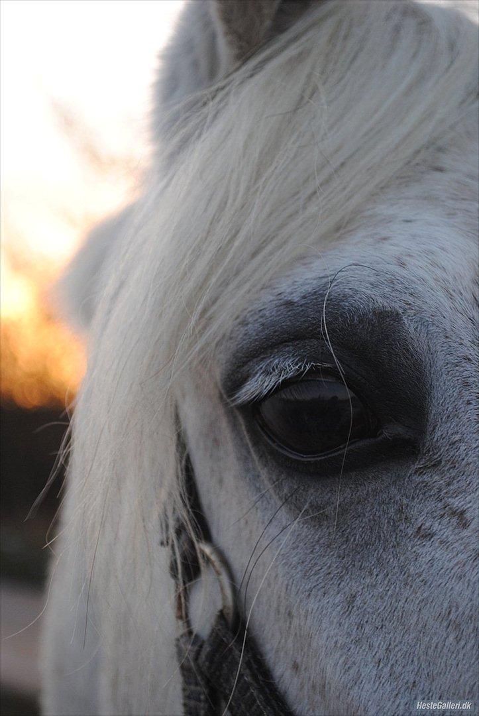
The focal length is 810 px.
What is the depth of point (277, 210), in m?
0.304
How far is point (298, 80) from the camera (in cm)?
31.5
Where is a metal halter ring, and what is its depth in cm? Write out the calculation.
Pixel: (222, 583)
Edge pixels: (191, 631), (218, 551)
Span in pixels = √((218 − 191)² + (631 − 551)²) = 84 px
Actual span ≈ 3.3 cm
Distance = focal length × actual span ÷ span in pixels = 810 × 3.3 ÷ 84 = 31.8 cm
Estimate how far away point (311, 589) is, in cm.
27.8
